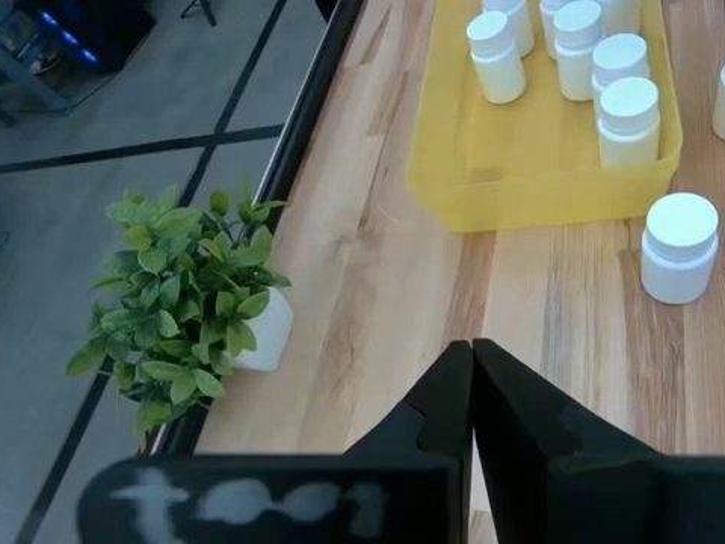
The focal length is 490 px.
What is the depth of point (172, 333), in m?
0.289
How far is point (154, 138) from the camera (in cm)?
235.0
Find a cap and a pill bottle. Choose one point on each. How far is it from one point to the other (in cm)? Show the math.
Cap: at (586, 21), depth: about 36.0 cm
Pill bottle: at (680, 239), depth: about 26.0 cm
Gap across the image: about 17.0 cm
Depth gap = 36.0 - 26.0 = 10.0 cm
Straight-line distance = sqrt(gap across the image^2 + depth gap^2) = sqrt(17.0^2 + 10.0^2) = 19.7 cm
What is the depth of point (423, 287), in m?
0.388
